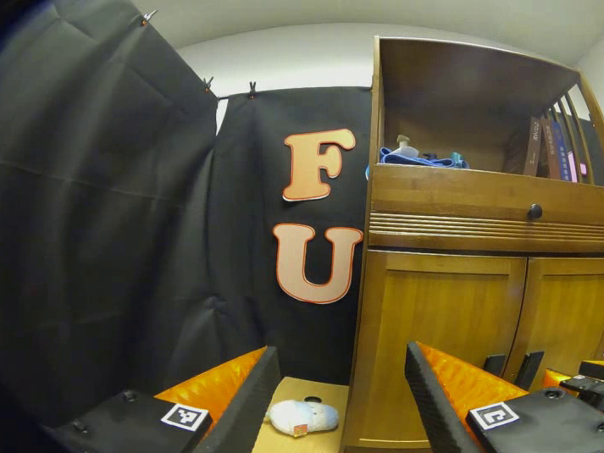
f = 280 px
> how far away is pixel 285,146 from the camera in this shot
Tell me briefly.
Measured from the camera, pixel 285,146 is 1055 millimeters away.
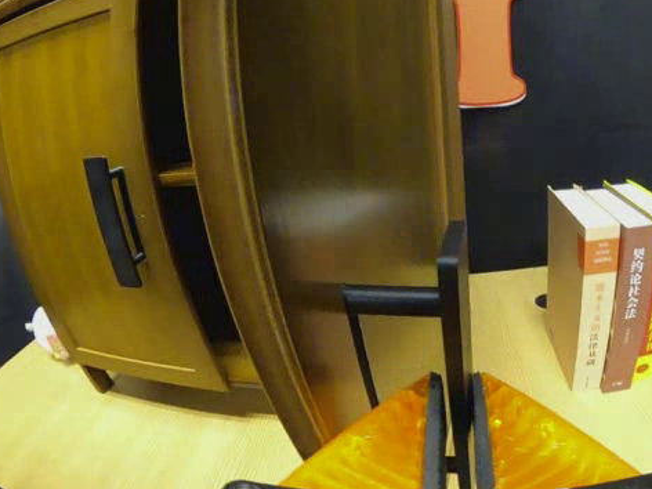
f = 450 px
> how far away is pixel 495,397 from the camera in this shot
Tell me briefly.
Measured from the camera, pixel 495,397 is 127 millimeters away.
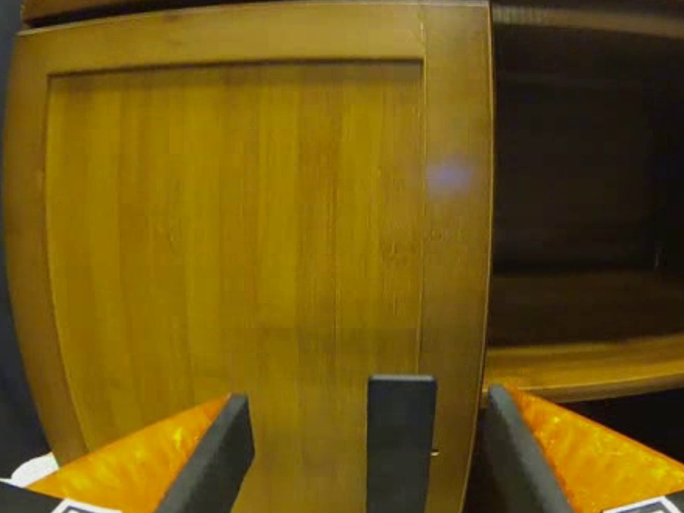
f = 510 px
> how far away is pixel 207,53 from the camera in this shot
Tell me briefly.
Measured from the camera, pixel 207,53 is 222 millimeters away.
